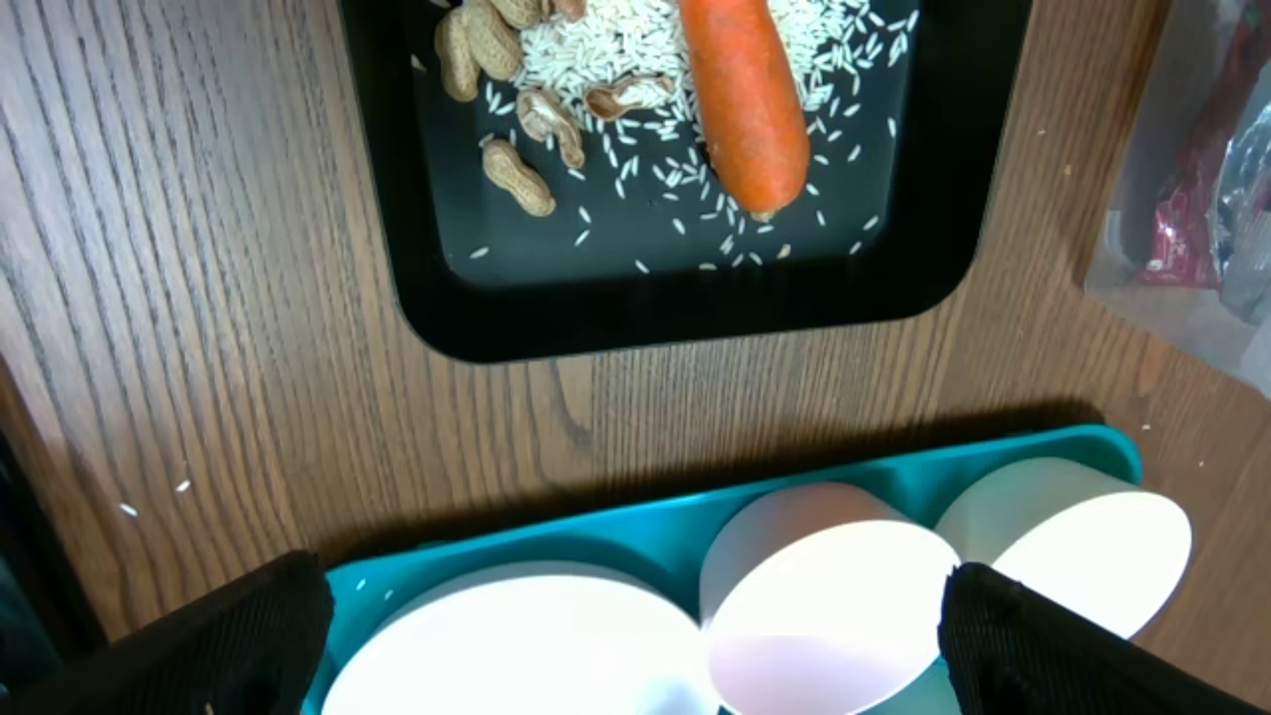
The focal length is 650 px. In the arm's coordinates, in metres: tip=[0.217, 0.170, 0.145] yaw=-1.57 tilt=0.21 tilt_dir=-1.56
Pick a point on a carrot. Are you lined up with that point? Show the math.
Carrot: at (747, 96)
Where the gripper would land: (545, 271)
Gap right in the picture ≈ 0.059 m
Gap up in the picture ≈ 0.060 m
Picture right, in the arm's axes = (cos(yaw), sin(yaw)) = (cos(-1.57), sin(-1.57)) = (0.001, -1.000)
Picture up, in the arm's axes = (-sin(yaw), cos(yaw)) = (1.000, 0.001)
Move = gap right × picture right + gap up × picture up = 0.059 × (0.001, -1.000) + 0.060 × (1.000, 0.001) = (0.060, -0.059) m
Goal = tip + move = (0.217, 0.170) + (0.060, -0.059) = (0.277, 0.111) m
Distance to move = √(0.060² + (-0.059)²) = 0.084 m
Lined up (within 0.02 m)? 0.084 ≥ 0.02, so no
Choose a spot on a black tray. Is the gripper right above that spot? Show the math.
Black tray: at (553, 298)
Where the gripper would land: (545, 271)
Gap right in the picture ≈ 0.002 m
Gap up in the picture ≈ -0.009 m
Picture right, in the arm's axes = (cos(yaw), sin(yaw)) = (cos(-1.57), sin(-1.57)) = (0.001, -1.000)
Picture up, in the arm's axes = (-sin(yaw), cos(yaw)) = (1.000, 0.001)
Move = gap right × picture right + gap up × picture up = 0.002 × (0.001, -1.000) + (-0.009) × (1.000, 0.001) = (-0.009, -0.002) m
Goal = tip + move = (0.217, 0.170) + (-0.009, -0.002) = (0.208, 0.168) m
Distance to move = √((-0.009)² + (-0.002)²) = 0.009 m
Lined up (within 0.02 m)? 0.009 < 0.02, so yes
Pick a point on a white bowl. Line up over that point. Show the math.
White bowl: at (1087, 537)
Where the gripper would land: (545, 271)
Gap right in the picture ≈ 0.227 m
Gap up in the picture ≈ -0.120 m
Picture right, in the arm's axes = (cos(yaw), sin(yaw)) = (cos(-1.57), sin(-1.57)) = (0.001, -1.000)
Picture up, in the arm's axes = (-sin(yaw), cos(yaw)) = (1.000, 0.001)
Move = gap right × picture right + gap up × picture up = 0.227 × (0.001, -1.000) + (-0.120) × (1.000, 0.001) = (-0.120, -0.227) m
Goal = tip + move = (0.217, 0.170) + (-0.120, -0.227) = (0.097, -0.057) m
Distance to move = √((-0.120)² + (-0.227)²) = 0.257 m
Lined up already (within 0.02 m)? 0.257 ≥ 0.02, so no
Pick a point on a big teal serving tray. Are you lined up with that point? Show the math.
Big teal serving tray: at (646, 539)
Where the gripper would land: (545, 271)
Gap right in the picture ≈ 0.038 m
Gap up in the picture ≈ -0.127 m
Picture right, in the arm's axes = (cos(yaw), sin(yaw)) = (cos(-1.57), sin(-1.57)) = (0.001, -1.000)
Picture up, in the arm's axes = (-sin(yaw), cos(yaw)) = (1.000, 0.001)
Move = gap right × picture right + gap up × picture up = 0.038 × (0.001, -1.000) + (-0.127) × (1.000, 0.001) = (-0.127, -0.038) m
Goal = tip + move = (0.217, 0.170) + (-0.127, -0.038) = (0.090, 0.132) m
Distance to move = √((-0.127)² + (-0.038)²) = 0.133 m
Lined up (within 0.02 m)? 0.133 ≥ 0.02, so no
